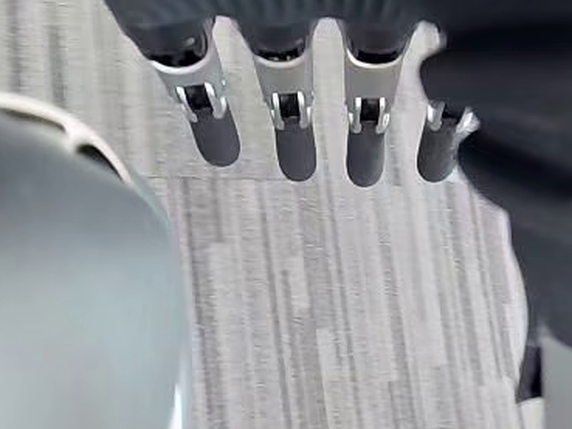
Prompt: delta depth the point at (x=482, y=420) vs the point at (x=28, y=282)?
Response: around 24 inches

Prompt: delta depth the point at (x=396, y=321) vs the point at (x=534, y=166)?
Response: around 26 inches

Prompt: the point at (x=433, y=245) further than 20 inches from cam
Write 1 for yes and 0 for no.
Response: 1

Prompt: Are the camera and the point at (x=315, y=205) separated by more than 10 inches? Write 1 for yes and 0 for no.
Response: 1

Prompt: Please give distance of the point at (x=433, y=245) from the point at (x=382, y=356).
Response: around 9 inches

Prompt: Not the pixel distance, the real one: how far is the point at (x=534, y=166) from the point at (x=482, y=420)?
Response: around 34 inches

